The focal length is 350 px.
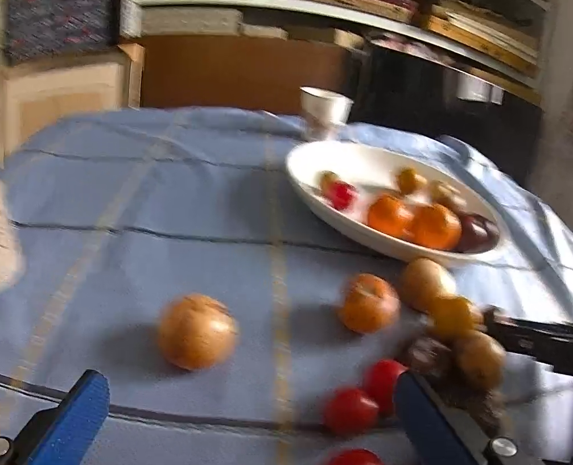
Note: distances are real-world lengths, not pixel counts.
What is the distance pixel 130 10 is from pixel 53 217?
123.5 centimetres

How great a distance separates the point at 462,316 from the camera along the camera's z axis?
0.722 ft

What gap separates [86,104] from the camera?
3.726 ft

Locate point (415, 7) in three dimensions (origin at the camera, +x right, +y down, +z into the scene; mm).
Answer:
(590, -1012, 1244)

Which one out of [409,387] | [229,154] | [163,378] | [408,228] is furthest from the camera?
[229,154]

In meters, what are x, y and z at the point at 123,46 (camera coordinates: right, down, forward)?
(-0.594, -0.740, 1.104)

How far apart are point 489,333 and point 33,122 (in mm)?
1545

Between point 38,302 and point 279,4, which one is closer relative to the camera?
point 38,302

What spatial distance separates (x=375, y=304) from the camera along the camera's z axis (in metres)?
0.218

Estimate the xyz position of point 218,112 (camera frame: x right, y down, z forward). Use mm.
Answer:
(-126, -235, 640)

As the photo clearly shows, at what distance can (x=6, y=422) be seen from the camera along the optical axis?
0.124 meters

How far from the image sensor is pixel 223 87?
128.0 cm

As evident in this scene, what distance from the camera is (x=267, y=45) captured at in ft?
4.031

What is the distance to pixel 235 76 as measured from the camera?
4.159 feet

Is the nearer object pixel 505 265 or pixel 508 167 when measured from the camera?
pixel 505 265

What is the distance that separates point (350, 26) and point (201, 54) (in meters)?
0.639

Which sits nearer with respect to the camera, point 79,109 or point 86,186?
point 86,186

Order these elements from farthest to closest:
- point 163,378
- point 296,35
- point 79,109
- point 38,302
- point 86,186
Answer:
1. point 296,35
2. point 79,109
3. point 86,186
4. point 38,302
5. point 163,378

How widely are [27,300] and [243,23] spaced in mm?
1378

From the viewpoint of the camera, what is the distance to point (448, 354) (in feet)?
0.659

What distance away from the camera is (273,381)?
18.9 cm

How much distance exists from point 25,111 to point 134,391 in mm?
1451

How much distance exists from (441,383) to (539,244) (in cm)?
37.3
